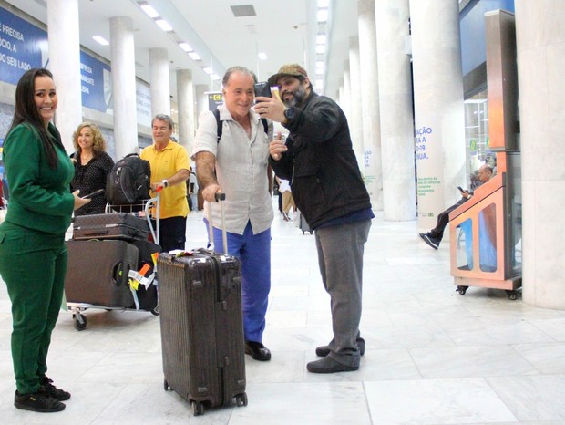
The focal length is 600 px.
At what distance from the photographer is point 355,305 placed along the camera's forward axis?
3703 mm

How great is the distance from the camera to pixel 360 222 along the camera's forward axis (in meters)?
3.70

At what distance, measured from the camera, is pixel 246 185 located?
148 inches

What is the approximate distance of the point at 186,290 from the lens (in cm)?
300

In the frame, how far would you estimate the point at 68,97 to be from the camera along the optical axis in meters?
14.9

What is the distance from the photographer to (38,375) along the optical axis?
326cm

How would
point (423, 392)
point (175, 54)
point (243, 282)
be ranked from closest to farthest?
point (423, 392) → point (243, 282) → point (175, 54)

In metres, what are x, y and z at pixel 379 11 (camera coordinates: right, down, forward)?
(2.53, -5.24, 15.55)

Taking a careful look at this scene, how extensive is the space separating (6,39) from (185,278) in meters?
16.7

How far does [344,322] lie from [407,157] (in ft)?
41.8

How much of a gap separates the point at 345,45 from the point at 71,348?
2534cm

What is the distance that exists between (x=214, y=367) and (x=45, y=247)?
108 cm

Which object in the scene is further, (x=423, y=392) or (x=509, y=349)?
(x=509, y=349)

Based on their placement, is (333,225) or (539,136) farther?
(539,136)

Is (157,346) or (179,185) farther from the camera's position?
(179,185)

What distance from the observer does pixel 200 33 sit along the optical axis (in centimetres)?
2362

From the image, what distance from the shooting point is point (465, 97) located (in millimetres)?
16453

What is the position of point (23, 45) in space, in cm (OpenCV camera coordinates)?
(-790, -509, 1816)

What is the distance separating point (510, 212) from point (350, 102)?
1038 inches

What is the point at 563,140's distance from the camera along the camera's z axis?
4.93m

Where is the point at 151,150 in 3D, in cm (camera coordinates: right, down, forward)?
(-128, -61, 584)

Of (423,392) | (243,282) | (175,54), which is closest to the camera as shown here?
(423,392)

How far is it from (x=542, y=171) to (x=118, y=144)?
57.7 ft
